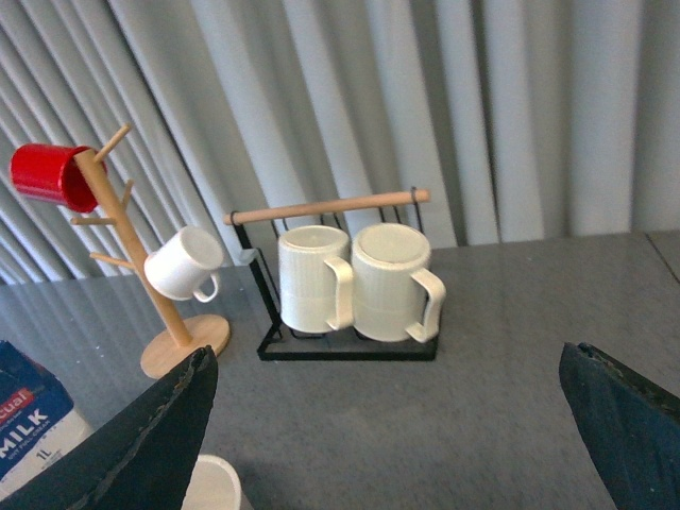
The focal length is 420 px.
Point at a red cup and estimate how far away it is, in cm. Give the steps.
Location: (45, 176)
Opposite edges: (10, 175), (85, 180)
Size in pixels = √((85 − 10)² + (180 − 175)²) = 75 px
True size ≈ 8.8 cm
Distance = focal length × true size ÷ size in pixels = 420 × 8.8 ÷ 75 = 49.3 cm
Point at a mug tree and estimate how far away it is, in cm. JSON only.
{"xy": [181, 344], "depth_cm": 60.4}
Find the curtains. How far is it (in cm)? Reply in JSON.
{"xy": [478, 105], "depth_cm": 56.5}
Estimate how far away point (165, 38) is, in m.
0.611
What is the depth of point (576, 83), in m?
0.534
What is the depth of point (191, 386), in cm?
8.5
